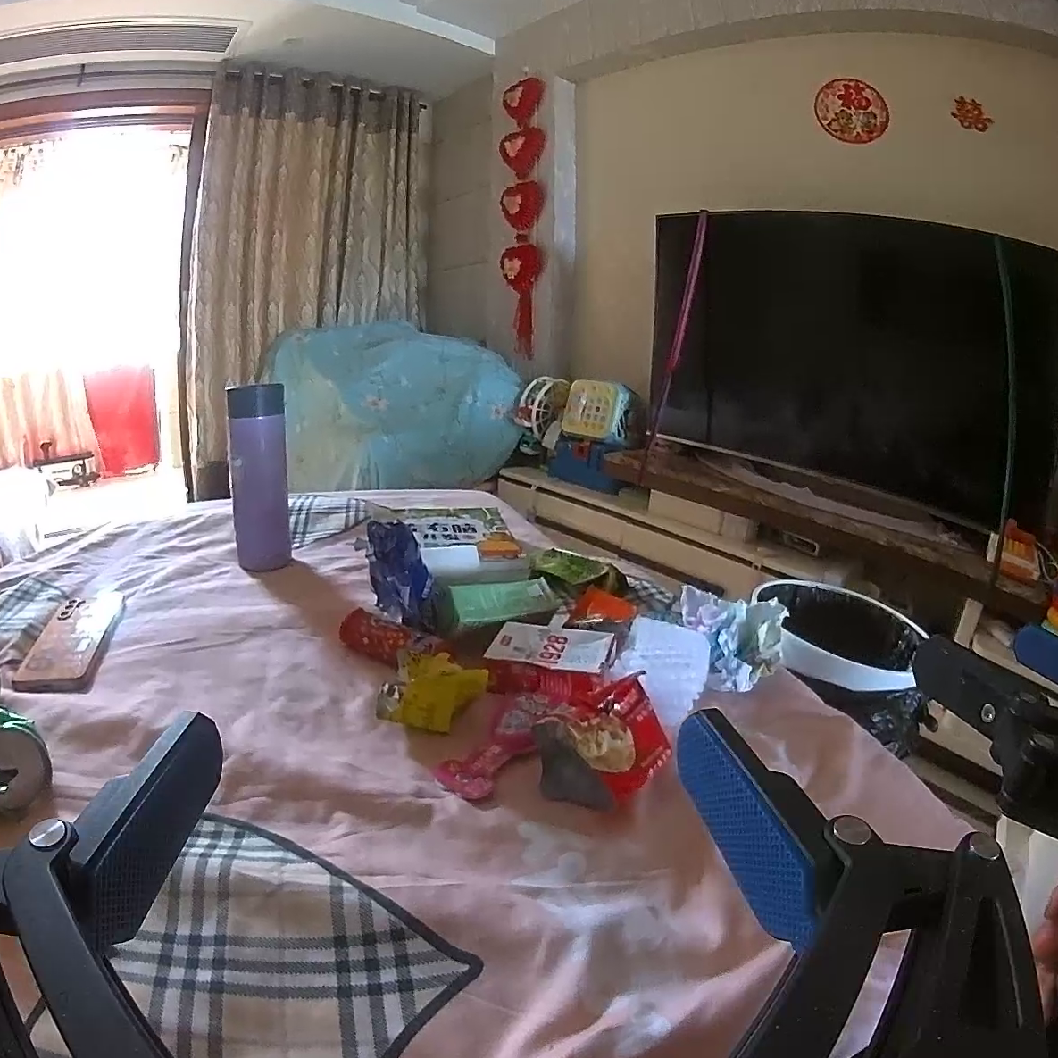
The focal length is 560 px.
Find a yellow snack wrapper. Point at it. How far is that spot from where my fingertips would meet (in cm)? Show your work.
Where the fingertips would meet: pixel (449, 702), depth: about 13.1 cm
Yellow snack wrapper: pixel (431, 688), depth: about 37.0 cm
Forward = object depth - fingertip depth = 37.0 - 13.1 = 23.9 cm
Right of the fingertips: about -1.3 cm
Down from the fingertips: about 5.4 cm
Straight-line distance = sqrt(forward^2 + right^2 + down^2) = sqrt(23.9^2 + (-1.3)^2 + 5.4^2) = 24.5 cm
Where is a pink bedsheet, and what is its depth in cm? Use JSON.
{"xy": [629, 962], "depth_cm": 19.1}
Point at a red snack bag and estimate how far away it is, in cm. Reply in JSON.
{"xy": [604, 745], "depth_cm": 30.3}
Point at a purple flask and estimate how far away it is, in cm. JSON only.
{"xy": [253, 406], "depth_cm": 54.7}
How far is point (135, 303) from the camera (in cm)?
265.7
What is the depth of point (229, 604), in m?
0.523
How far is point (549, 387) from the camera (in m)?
1.850
